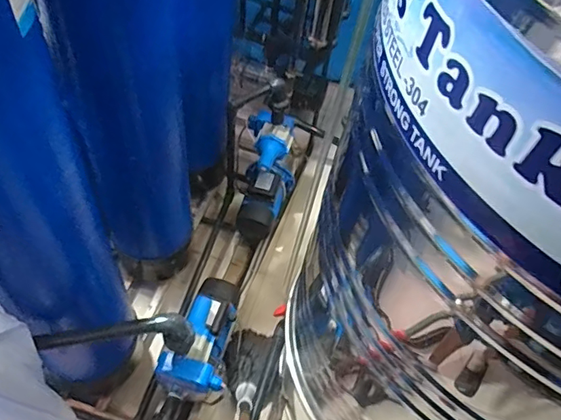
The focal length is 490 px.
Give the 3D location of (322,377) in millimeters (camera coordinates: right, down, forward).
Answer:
(97, 389, 1136)

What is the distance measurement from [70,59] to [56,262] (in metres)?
0.418

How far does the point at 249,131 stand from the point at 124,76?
0.708 meters

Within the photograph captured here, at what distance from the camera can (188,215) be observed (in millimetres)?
1493

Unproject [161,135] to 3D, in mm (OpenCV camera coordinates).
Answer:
(-292, -182, 1193)

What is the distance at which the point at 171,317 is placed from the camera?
3.468 feet

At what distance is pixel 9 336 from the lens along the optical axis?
0.853 metres

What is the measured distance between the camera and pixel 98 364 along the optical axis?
4.150 ft

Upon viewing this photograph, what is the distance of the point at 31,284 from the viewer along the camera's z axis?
89.4 centimetres

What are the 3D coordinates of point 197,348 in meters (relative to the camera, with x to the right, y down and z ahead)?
(-0.206, 0.344, 1.208)

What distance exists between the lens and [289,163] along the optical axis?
6.167 feet

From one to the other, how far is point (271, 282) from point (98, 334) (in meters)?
0.873

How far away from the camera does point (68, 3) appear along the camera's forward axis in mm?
902

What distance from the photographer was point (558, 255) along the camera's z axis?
38.4cm

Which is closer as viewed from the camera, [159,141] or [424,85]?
[424,85]

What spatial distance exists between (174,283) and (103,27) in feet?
3.060

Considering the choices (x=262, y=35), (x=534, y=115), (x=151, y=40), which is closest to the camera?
(x=534, y=115)

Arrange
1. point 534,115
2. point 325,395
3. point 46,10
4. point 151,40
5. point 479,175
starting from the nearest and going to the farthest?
point 534,115, point 479,175, point 46,10, point 151,40, point 325,395

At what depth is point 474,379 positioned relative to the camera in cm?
85.7

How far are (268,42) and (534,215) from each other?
1756 mm

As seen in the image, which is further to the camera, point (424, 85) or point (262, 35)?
point (262, 35)

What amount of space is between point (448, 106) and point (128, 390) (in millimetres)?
1342

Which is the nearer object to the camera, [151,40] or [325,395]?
[151,40]
